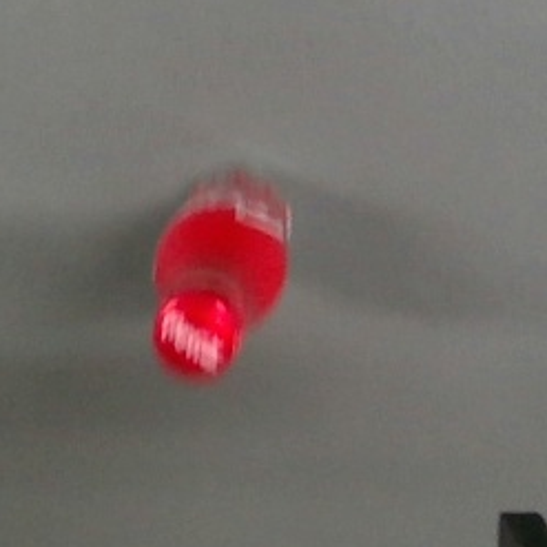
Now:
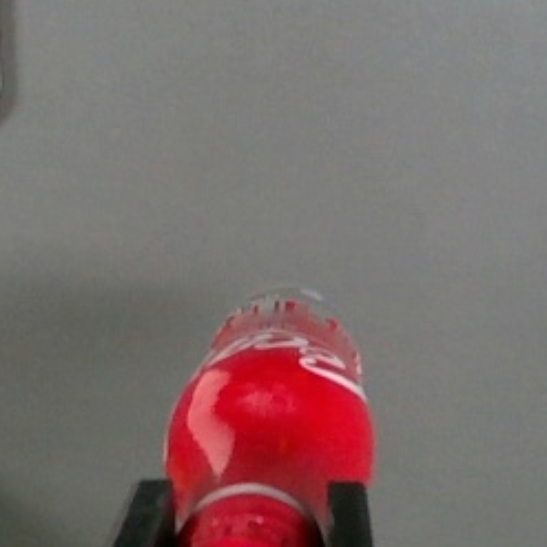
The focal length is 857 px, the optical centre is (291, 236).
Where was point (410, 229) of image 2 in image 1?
[417, 333]
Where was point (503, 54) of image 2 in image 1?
[542, 92]
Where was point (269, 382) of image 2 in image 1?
moved
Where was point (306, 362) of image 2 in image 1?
moved
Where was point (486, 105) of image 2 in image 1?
[518, 163]
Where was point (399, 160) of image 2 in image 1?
[400, 241]
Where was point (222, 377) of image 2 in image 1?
moved
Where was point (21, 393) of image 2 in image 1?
out of view
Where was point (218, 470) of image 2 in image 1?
moved
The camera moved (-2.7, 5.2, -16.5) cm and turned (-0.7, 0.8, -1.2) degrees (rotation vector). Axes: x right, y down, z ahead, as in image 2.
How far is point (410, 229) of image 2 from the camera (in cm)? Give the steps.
In image 1: (417, 333)
Lens distortion: small
Corrected for the turn = (417, 333) rotated by (0.7, -0.8, 1.2) degrees = (403, 325)
Shift in y = 325 − 229 = 96 px
Pixels from centre = 325 − 236 = 89 px
Depth = (focal length × move down − pixels from centre × move ahead) / shift = (857 × 5.2 − 89 × (-16.5)) / 96 = (4456.4 − (-1468.5)) / 96 = 5924.9 / 96 = 61.7 cm
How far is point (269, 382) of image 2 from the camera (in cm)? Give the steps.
In image 1: it moved, so can't triangulate
Depth by eye ≈ 19.8 cm
